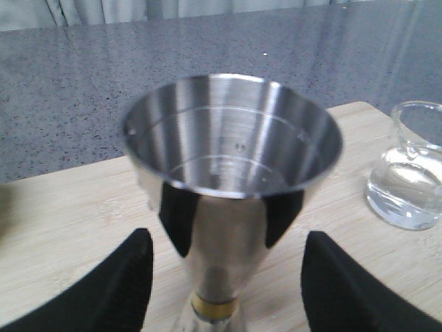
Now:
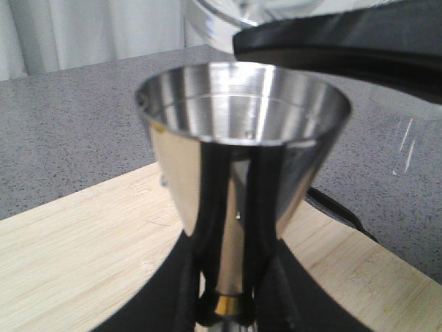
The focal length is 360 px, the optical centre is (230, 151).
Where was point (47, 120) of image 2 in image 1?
[169, 63]
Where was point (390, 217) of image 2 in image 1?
out of view
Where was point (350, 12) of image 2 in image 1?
moved
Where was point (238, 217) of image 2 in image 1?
moved
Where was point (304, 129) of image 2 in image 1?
moved
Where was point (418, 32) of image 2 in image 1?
out of view
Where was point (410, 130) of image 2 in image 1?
out of view
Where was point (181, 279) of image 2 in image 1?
on the gripper
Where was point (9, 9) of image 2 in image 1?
out of view
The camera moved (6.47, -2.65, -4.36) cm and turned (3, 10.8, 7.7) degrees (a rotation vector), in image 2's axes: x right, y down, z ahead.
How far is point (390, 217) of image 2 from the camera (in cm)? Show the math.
Match in image 1: out of view, so can't triangulate
Depth ≈ 34.3 cm
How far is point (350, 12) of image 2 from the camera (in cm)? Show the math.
Match in image 1: it moved, so can't triangulate
Depth ≈ 8.3 cm
